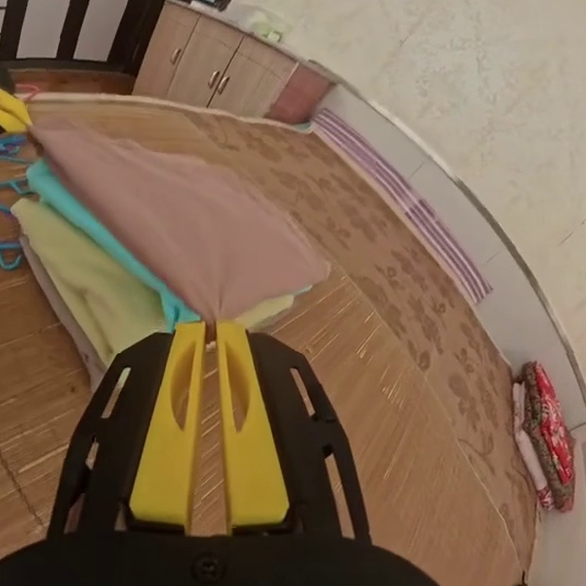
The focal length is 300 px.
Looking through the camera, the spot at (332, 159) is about 137.5 cm away.
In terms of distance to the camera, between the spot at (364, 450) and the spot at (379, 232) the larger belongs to the spot at (379, 232).
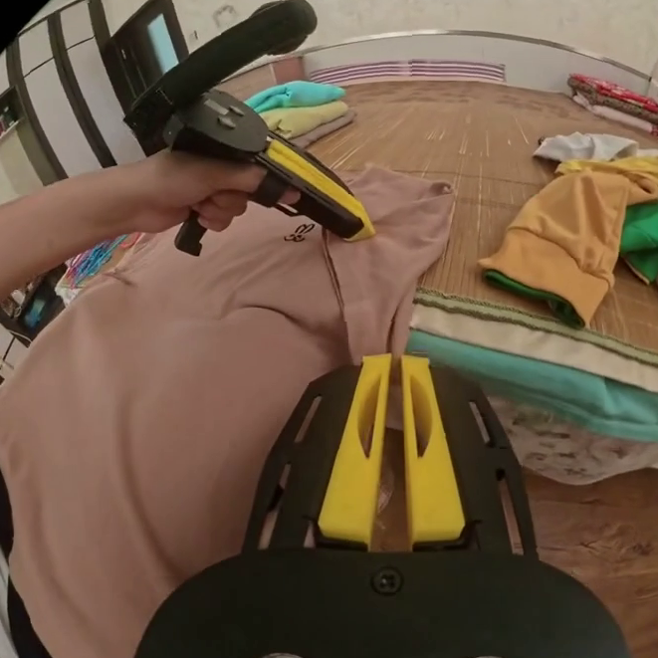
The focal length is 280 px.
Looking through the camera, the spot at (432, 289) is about 20.8 cm away.
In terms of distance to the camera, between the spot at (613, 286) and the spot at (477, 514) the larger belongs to the spot at (613, 286).
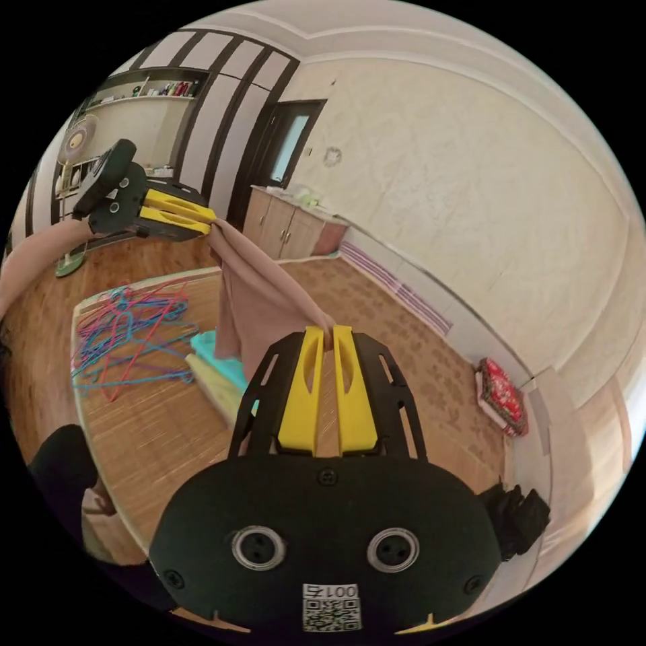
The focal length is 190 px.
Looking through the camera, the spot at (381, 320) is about 113.8 cm away.
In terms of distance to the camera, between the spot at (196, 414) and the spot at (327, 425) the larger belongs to the spot at (327, 425).
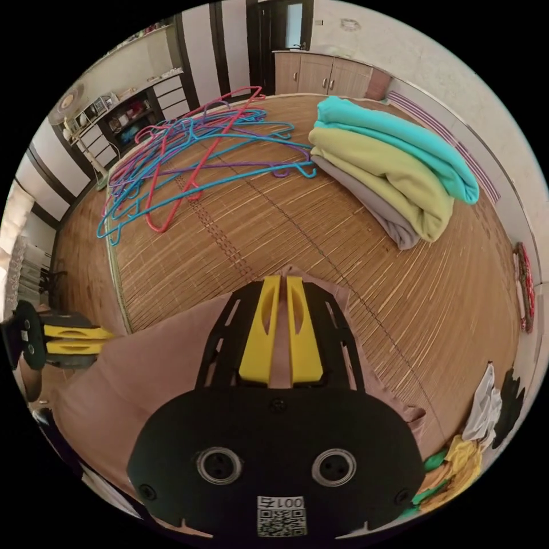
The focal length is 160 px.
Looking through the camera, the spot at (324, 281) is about 18.1 cm away.
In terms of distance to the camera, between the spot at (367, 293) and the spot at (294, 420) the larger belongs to the spot at (367, 293).
